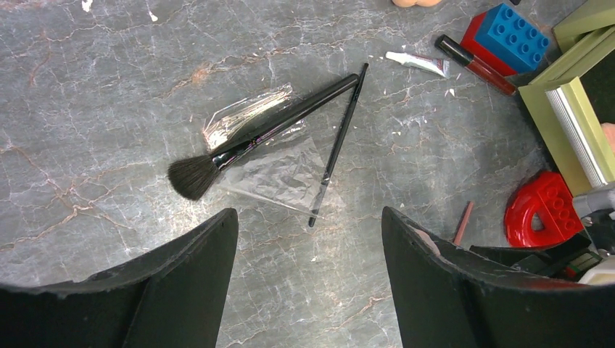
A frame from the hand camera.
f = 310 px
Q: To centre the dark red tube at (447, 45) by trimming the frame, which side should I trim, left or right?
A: left
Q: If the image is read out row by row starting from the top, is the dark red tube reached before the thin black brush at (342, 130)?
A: yes
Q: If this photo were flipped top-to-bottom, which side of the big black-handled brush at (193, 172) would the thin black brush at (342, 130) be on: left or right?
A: right
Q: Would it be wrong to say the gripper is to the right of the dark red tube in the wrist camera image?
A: yes
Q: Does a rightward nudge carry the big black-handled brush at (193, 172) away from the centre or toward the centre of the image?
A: toward the centre
